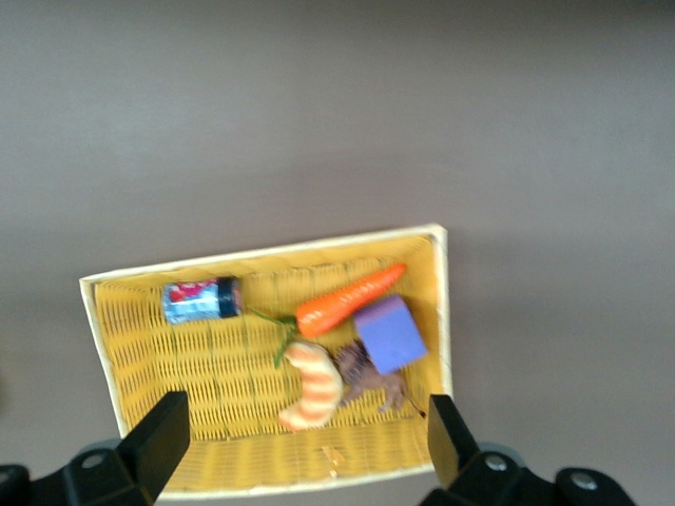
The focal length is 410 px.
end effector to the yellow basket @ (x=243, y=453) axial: 325 millimeters.
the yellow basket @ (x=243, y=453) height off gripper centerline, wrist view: 231 millimeters down.
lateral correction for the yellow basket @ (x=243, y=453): 108 millimeters to the left.
